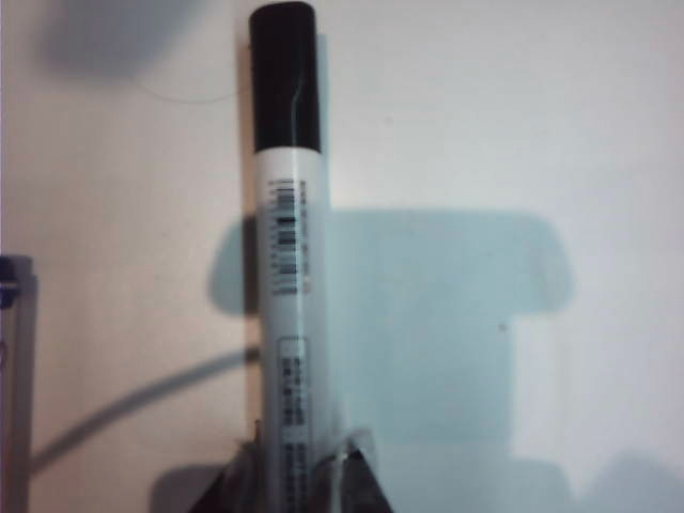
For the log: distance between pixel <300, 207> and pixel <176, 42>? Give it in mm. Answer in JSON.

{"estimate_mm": 56}

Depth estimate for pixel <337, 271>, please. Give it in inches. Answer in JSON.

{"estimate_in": 4.6}

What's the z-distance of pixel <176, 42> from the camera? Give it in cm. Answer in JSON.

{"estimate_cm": 11.8}

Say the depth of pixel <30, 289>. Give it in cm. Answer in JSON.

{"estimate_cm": 11.4}

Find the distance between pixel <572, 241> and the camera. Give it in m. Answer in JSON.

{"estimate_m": 0.118}

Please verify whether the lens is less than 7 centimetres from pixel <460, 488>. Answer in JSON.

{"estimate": false}

